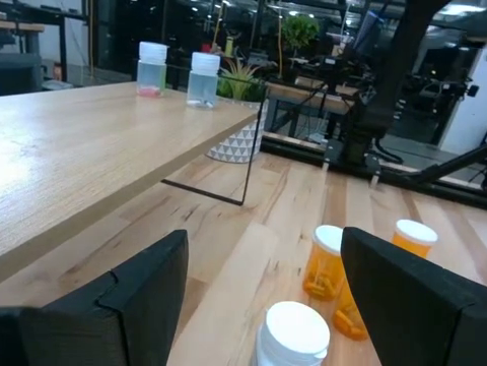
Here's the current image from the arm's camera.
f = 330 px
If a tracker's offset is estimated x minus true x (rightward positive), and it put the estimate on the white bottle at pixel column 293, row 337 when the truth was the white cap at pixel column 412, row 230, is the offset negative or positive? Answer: negative
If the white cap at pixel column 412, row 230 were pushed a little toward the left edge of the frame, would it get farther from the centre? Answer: no
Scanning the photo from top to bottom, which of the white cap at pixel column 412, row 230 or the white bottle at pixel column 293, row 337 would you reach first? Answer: the white cap
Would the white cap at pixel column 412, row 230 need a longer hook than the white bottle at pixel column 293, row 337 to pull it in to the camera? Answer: yes
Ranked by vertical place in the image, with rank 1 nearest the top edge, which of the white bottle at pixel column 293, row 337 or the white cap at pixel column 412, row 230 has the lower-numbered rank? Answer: the white cap
